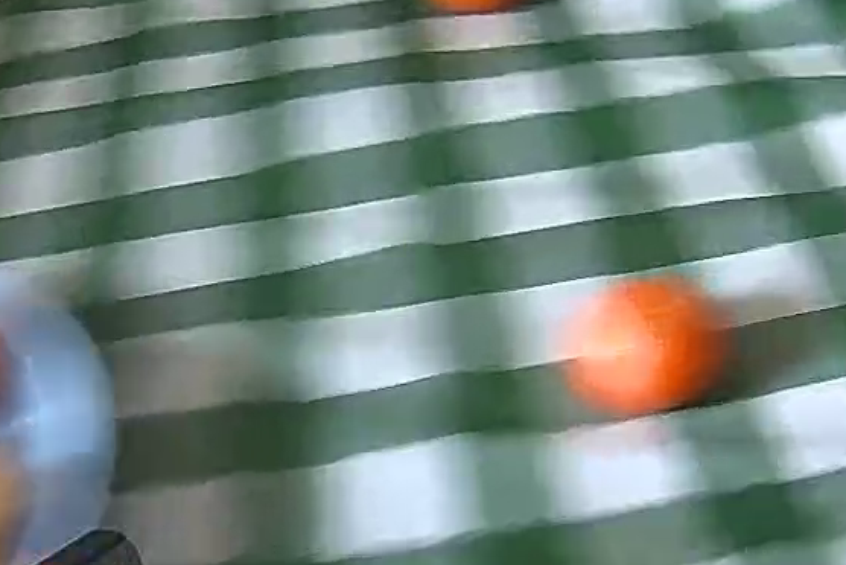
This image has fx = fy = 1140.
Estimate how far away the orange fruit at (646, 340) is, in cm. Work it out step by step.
Real span ≈ 3.7 cm
Opposite edges: (646, 279), (646, 413)
Span in the image = 413 - 279 = 134 px
Depth = focal length * real span / span in the image = 1140 * 3.7 / 134 = 31.5 cm
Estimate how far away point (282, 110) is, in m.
0.436
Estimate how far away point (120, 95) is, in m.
0.453
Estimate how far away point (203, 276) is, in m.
0.370
